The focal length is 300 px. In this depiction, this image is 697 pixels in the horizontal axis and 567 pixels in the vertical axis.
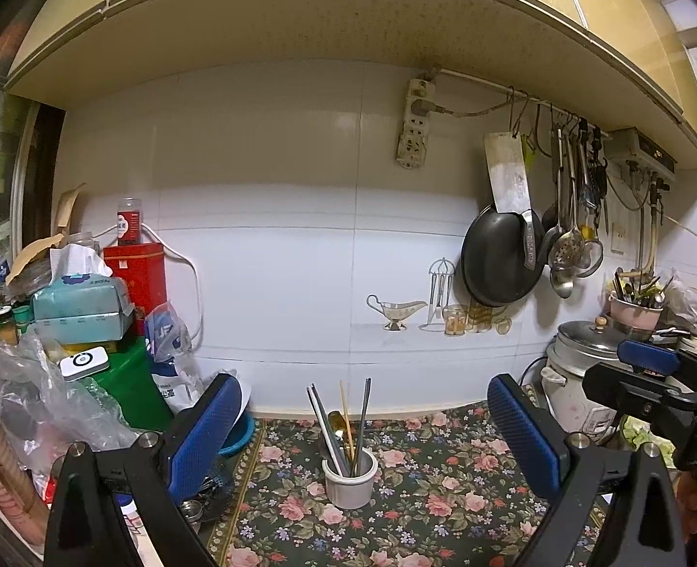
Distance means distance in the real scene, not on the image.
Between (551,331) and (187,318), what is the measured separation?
0.93 m

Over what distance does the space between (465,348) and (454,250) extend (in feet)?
0.78

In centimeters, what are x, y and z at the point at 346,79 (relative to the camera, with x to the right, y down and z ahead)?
(-1.0, -43.6, 53.0)

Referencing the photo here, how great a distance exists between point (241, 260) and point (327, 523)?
0.53 metres

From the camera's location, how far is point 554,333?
2.244 feet

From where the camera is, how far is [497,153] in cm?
51.4

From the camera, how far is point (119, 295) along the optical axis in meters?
0.40

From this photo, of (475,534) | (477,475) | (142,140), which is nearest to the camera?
(475,534)

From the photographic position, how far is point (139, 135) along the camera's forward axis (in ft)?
1.68

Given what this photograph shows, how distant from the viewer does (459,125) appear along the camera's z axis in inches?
22.21

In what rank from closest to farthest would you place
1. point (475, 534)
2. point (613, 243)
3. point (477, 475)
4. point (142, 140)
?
point (475, 534)
point (477, 475)
point (142, 140)
point (613, 243)

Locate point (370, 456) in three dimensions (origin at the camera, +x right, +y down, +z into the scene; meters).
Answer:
(0.035, 0.298, 0.454)

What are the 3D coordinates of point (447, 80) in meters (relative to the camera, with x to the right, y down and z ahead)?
(0.214, -0.458, 0.530)

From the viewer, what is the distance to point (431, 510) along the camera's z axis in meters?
0.40

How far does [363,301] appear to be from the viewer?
0.63m

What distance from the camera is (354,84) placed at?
0.53 meters

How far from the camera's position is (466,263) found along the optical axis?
0.57 meters

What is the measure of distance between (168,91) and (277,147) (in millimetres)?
337

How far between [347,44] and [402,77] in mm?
149

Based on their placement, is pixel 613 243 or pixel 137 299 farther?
pixel 613 243

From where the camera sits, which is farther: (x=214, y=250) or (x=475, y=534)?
(x=214, y=250)

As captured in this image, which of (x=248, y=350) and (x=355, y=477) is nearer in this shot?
(x=355, y=477)

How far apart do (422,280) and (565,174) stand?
1.408 feet
